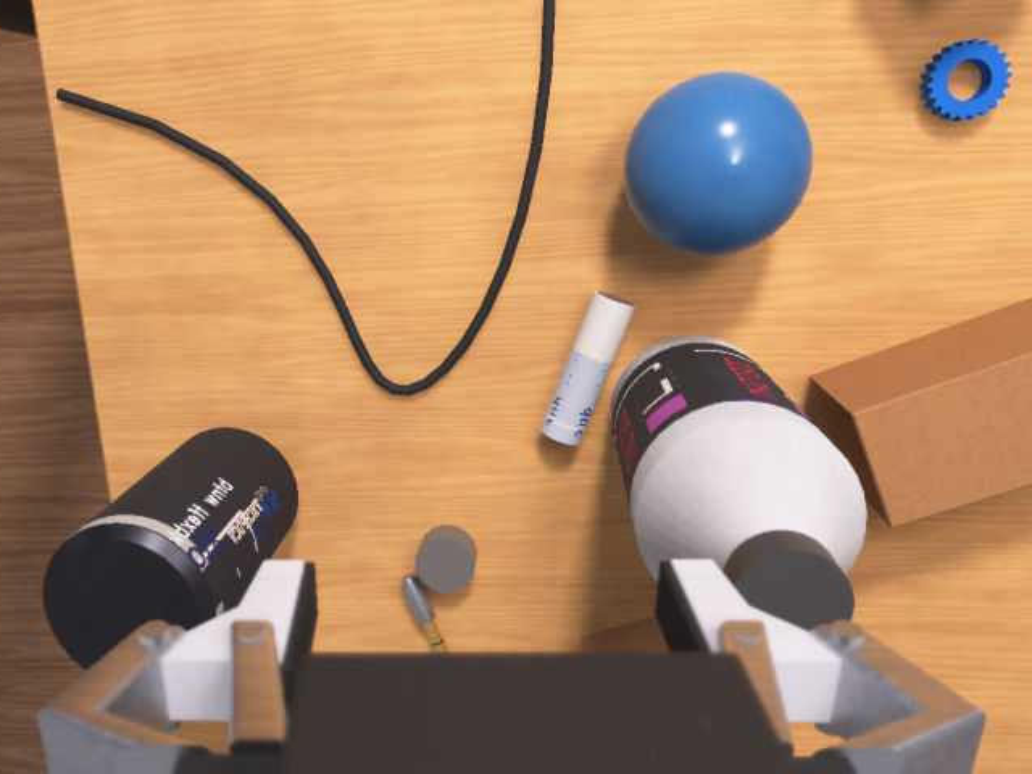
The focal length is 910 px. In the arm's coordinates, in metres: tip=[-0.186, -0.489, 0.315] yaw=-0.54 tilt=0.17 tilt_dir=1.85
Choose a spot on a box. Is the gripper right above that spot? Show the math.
Box: pixel (963, 408)
Going straight down, the gripper lands at: (522, 324)
Gap right in the image ≈ 0.159 m
Gap up in the image ≈ -0.016 m
Image right, in the arm's axes = (cos(yaw), sin(yaw)) = (cos(-0.54), sin(-0.54)) = (0.858, -0.514)
Image up, in the arm's axes = (-sin(yaw), cos(yaw)) = (0.514, 0.858)
Move = gap right · image right + gap up · image up = 0.159 · (0.858, -0.514) + (-0.016) · (0.514, 0.858) = (0.128, -0.095) m
New position = tip + move = (-0.186, -0.489) + (0.128, -0.095) = (-0.058, -0.584) m
Length of the move = √(0.128² + (-0.095)²) = 0.159 m
Lined up (within 0.02 m)? 0.159 ≥ 0.02, so no
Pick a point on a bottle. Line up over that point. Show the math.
Bottle: pixel (737, 479)
Going straight down, the gripper lands at: (522, 324)
Gap right in the image ≈ 0.066 m
Gap up in the image ≈ -0.016 m
Image right, in the arm's axes = (cos(yaw), sin(yaw)) = (cos(-0.54), sin(-0.54)) = (0.858, -0.514)
Image up, in the arm's axes = (-sin(yaw), cos(yaw)) = (0.514, 0.858)
Move = gap right · image right + gap up · image up = 0.066 · (0.858, -0.514) + (-0.016) · (0.514, 0.858) = (0.048, -0.048) m
New position = tip + move = (-0.186, -0.489) + (0.048, -0.048) = (-0.138, -0.537) m
Length of the move = √(0.048² + (-0.048)²) = 0.068 m
Lined up before the move (within 0.02 m)? 0.068 ≥ 0.02, so no
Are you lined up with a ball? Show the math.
Ball: pixel (718, 163)
Going straight down, the gripper lands at: (522, 324)
Gap right in the image ≈ 0.066 m
Gap up in the image ≈ 0.070 m
Image right, in the arm's axes = (cos(yaw), sin(yaw)) = (cos(-0.54), sin(-0.54)) = (0.858, -0.514)
Image up, in the arm's axes = (-sin(yaw), cos(yaw)) = (0.514, 0.858)
Move = gap right · image right + gap up · image up = 0.066 · (0.858, -0.514) + 0.070 · (0.514, 0.858) = (0.093, 0.026) m
New position = tip + move = (-0.186, -0.489) + (0.093, 0.026) = (-0.093, -0.463) m
Length of the move = √(0.093² + 0.026²) = 0.097 m
Lined up (within 0.02 m)? 0.097 ≥ 0.02, so no
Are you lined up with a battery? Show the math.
Battery: pixel (587, 368)
Going straight down, the gripper lands at: (522, 324)
Gap right in the image ≈ 0.028 m
Gap up in the image ≈ -0.014 m
Image right, in the arm's axes = (cos(yaw), sin(yaw)) = (cos(-0.54), sin(-0.54)) = (0.858, -0.514)
Image up, in the arm's axes = (-sin(yaw), cos(yaw)) = (0.514, 0.858)
Move = gap right · image right + gap up · image up = 0.028 · (0.858, -0.514) + (-0.014) · (0.514, 0.858) = (0.017, -0.026) m
New position = tip + move = (-0.186, -0.489) + (0.017, -0.026) = (-0.169, -0.515) m
Length of the move = √(0.017² + (-0.026)²) = 0.031 m
Lined up (within 0.02 m)? 0.031 ≥ 0.02, so no
